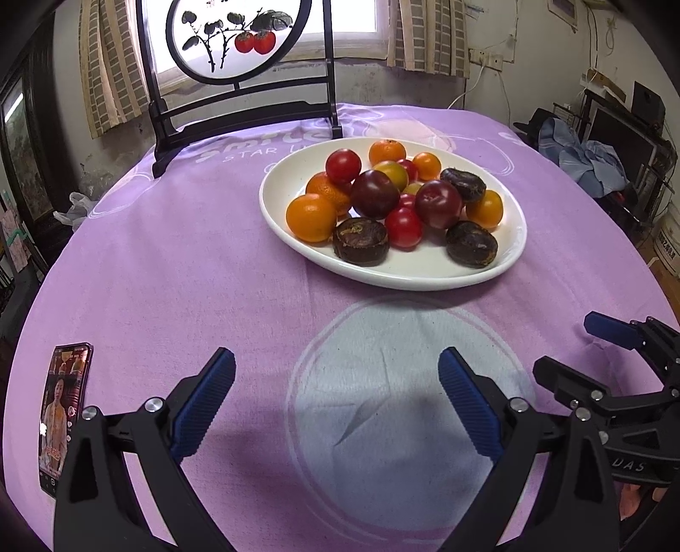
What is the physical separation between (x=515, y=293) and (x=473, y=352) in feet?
0.240

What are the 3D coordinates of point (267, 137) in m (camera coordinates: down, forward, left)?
(-0.256, 0.411, 0.123)

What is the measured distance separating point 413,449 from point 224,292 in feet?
0.556

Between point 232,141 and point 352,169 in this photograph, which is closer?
point 352,169

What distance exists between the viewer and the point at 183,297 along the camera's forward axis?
0.188 m

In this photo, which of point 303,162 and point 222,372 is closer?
point 222,372

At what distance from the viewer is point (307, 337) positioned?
166mm

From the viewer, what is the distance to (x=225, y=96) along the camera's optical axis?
356 mm

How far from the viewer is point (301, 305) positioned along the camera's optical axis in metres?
0.181

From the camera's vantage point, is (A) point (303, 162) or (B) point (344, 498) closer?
(B) point (344, 498)

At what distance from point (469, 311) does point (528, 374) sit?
0.214 ft

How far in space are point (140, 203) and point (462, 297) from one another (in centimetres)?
42.2

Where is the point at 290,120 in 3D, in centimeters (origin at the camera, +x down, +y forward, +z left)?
(-29.5, 41.7, 8.4)

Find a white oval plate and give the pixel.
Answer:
(425, 276)

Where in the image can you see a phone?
(64,416)

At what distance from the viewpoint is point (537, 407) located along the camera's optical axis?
0.382ft

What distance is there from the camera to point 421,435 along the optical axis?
0.120 meters

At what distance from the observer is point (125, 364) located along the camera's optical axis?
0.147 metres

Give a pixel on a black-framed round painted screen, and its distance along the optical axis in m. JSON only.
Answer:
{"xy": [238, 64], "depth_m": 0.316}

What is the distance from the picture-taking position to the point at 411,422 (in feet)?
0.412
